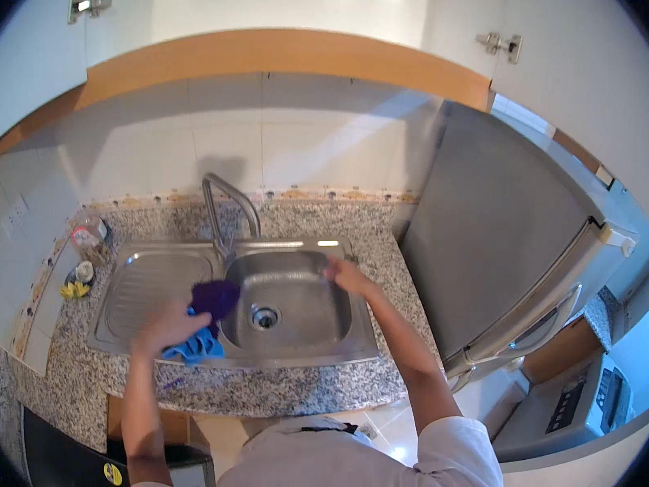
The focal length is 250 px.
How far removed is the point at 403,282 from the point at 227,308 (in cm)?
56.1

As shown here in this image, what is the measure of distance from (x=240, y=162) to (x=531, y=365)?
2.12 meters

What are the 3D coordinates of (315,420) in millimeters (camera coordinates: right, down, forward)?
(-18, 393, 450)

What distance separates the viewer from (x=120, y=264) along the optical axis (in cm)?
63.6

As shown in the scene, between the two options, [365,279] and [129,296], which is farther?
[129,296]

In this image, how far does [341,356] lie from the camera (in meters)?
0.59

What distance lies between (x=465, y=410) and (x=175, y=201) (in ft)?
6.30

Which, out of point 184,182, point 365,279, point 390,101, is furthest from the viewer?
point 184,182

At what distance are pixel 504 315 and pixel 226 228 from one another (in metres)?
0.86

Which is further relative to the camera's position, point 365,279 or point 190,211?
point 190,211

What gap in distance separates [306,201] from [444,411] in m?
0.71

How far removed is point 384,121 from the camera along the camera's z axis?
2.066 ft

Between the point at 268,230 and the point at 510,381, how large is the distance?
1.86 metres

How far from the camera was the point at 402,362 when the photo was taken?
14.82 inches

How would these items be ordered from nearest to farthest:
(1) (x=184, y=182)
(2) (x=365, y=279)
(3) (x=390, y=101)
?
1. (2) (x=365, y=279)
2. (3) (x=390, y=101)
3. (1) (x=184, y=182)

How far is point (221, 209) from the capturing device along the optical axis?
2.553 feet

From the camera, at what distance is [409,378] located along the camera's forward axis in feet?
1.16

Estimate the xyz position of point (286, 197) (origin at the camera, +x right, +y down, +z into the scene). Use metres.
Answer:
(-0.123, -0.151, 0.796)

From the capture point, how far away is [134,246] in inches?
27.79

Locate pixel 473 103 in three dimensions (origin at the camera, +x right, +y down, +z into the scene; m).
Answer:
(0.303, -0.281, 0.376)

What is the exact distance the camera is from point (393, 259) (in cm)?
82.0

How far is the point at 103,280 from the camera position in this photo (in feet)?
1.91

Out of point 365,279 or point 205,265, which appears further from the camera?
point 205,265
